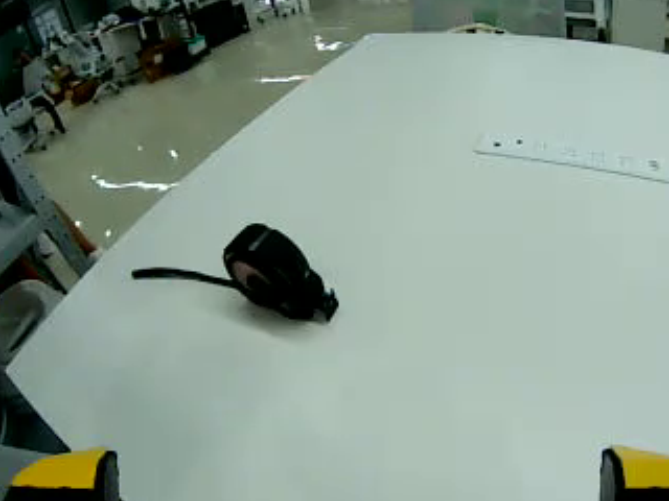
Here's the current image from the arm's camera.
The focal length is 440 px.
[INFO] greater camera distance (the point at 168,161, the point at 312,193): point at 168,161
[INFO] the point at 423,274 depth (from camera) (centimeters): 43.8
[INFO] real distance the point at 312,193 to the point at 44,97 (centimeters): 470.3
[INFO] camera-to-point at 153,176 distance (centimeters): 261.7
[INFO] the point at 362,142 observed depth (centimeters): 66.8
[INFO] estimated depth of the point at 44,97 (centimeters): 378.7
